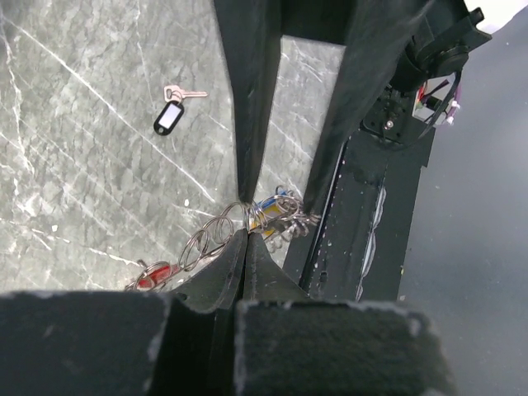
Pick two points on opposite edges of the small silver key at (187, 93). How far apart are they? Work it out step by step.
Real span ≈ 5.3 cm
Opposite edges: (164, 93), (207, 93)
Span in the image = 207 - 164 = 43 px
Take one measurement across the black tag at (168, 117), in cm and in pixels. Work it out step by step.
Real span ≈ 4.7 cm
Opposite edges: (157, 134), (179, 102)
Span in the image = sqrt((179 - 157)^2 + (134 - 102)^2) = 39 px
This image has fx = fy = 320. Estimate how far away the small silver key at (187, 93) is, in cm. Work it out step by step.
Depth = focal length * real span / span in the image = 320 * 5.3 / 43 = 39.4 cm
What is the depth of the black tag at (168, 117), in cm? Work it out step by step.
Depth = focal length * real span / span in the image = 320 * 4.7 / 39 = 38.6 cm
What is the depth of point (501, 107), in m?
0.507
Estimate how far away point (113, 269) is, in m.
0.351
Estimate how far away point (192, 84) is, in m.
0.410
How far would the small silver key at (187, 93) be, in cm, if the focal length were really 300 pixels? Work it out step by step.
Depth = focal length * real span / span in the image = 300 * 5.3 / 43 = 37.0 cm
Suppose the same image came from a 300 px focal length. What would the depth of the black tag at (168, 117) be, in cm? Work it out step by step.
Depth = focal length * real span / span in the image = 300 * 4.7 / 39 = 36.2 cm
